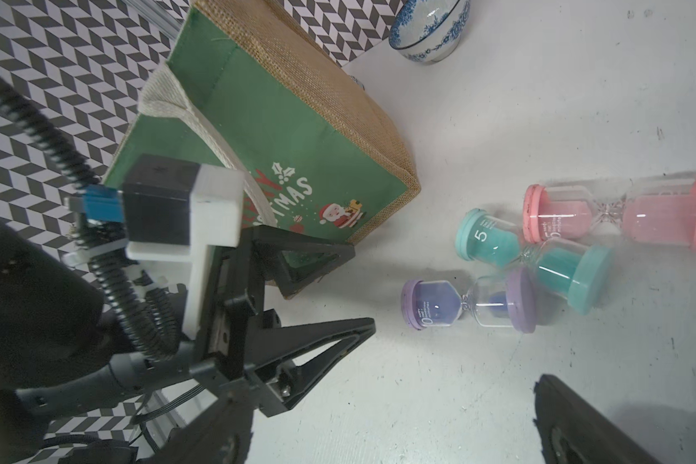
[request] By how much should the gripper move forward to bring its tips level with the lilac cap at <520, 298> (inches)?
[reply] 3.6in
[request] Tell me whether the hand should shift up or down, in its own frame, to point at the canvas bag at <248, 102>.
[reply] up
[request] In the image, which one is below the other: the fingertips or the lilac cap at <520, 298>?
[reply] the fingertips
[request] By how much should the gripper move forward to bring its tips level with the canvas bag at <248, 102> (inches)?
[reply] 7.0in
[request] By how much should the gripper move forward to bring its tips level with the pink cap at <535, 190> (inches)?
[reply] 5.7in
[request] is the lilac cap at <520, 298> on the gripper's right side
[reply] yes
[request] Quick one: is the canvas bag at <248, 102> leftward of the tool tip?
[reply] yes
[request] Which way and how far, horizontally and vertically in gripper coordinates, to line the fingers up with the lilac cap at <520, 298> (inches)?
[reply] right: 3.8in, down: 1.2in
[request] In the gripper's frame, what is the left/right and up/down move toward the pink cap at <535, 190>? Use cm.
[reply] right: 12.0cm, up: 2.3cm
